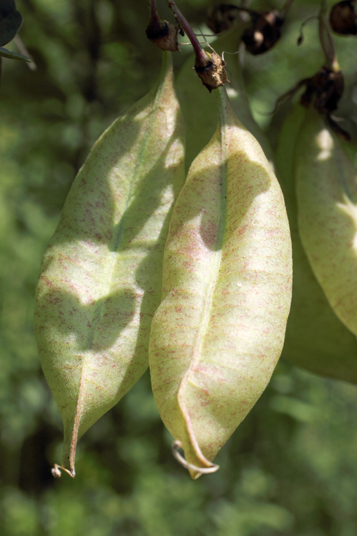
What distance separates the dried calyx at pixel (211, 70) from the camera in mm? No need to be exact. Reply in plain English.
The dried calyx at pixel (211, 70) appears at a camera distance of 91 mm.
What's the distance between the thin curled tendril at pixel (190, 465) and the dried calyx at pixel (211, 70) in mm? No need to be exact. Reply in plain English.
Straight-line distance, the thin curled tendril at pixel (190, 465) to the dried calyx at pixel (211, 70): 55 mm.
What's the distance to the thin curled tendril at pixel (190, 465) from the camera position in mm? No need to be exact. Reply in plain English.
The estimated depth of the thin curled tendril at pixel (190, 465) from the camera is 73 mm.
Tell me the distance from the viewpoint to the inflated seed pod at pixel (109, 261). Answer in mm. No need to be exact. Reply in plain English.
The estimated depth of the inflated seed pod at pixel (109, 261) from the camera is 92 mm.
